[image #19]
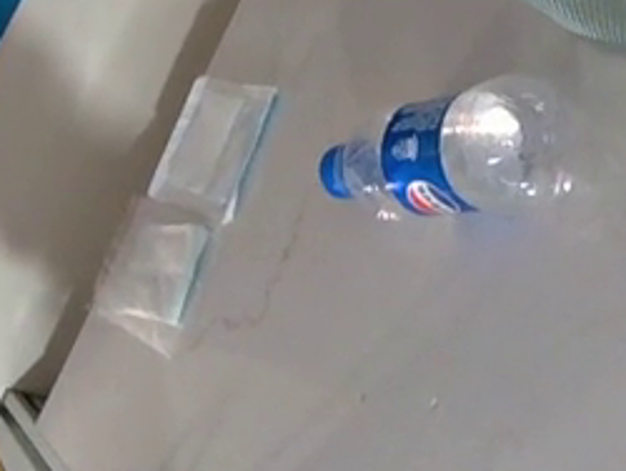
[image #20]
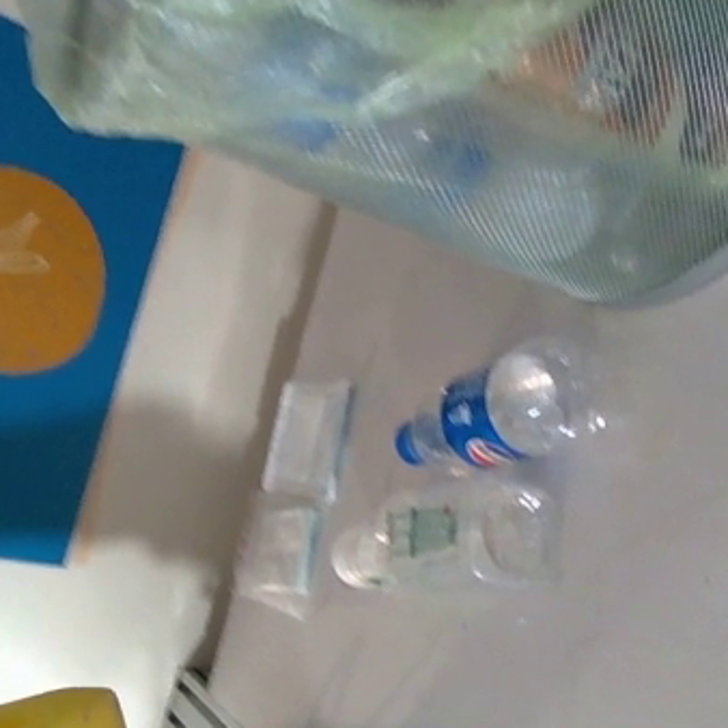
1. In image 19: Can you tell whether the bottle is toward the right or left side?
right
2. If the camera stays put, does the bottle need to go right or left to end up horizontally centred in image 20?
left
